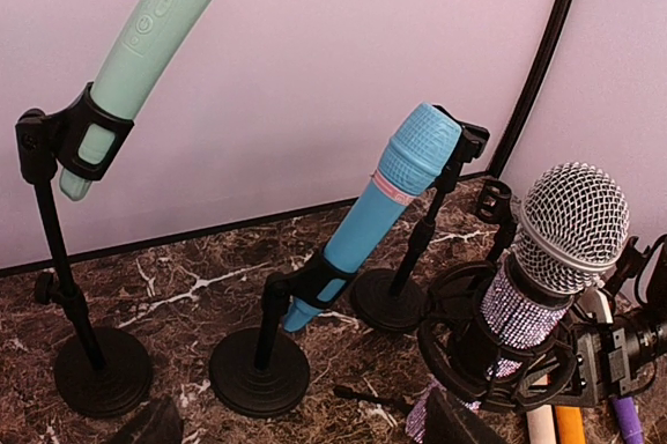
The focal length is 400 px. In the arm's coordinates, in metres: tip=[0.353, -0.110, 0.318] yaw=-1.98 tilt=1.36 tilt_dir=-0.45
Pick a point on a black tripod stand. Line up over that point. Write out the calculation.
Black tripod stand: at (103, 372)
Spot straight below the gripper: below the picture
Gap right in the picture ~ -0.160 m
Gap up in the picture ~ 0.146 m
Picture right, in the arm's axes = (cos(yaw), sin(yaw)) = (cos(-1.98), sin(-1.98)) = (-0.398, -0.917)
Picture up, in the arm's axes = (-sin(yaw), cos(yaw)) = (0.917, -0.398)
Move = gap right * picture right + gap up * picture up = -0.160 * (-0.398, -0.917) + 0.146 * (0.917, -0.398) = (0.198, 0.089) m
Goal = tip + move = (0.353, -0.110) + (0.198, 0.089) = (0.551, -0.021) m
Length of the move = sqrt(0.198**2 + 0.089**2) = 0.217 m
Lined up to begin with (within 0.02 m)? 0.217 >= 0.02, so no
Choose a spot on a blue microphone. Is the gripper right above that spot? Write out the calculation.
Blue microphone: at (420, 148)
Spot straight below the gripper: below the picture
Gap right in the picture ~ 0.087 m
Gap up in the picture ~ 0.191 m
Picture right, in the arm's axes = (cos(yaw), sin(yaw)) = (cos(-1.98), sin(-1.98)) = (-0.398, -0.917)
Picture up, in the arm's axes = (-sin(yaw), cos(yaw)) = (0.917, -0.398)
Move = gap right * picture right + gap up * picture up = 0.087 * (-0.398, -0.917) + 0.191 * (0.917, -0.398) = (0.141, -0.156) m
Goal = tip + move = (0.353, -0.110) + (0.141, -0.156) = (0.494, -0.266) m
Length of the move = sqrt(0.141**2 + (-0.156)**2) = 0.210 m
Lined up (within 0.02 m)? 0.210 >= 0.02, so no
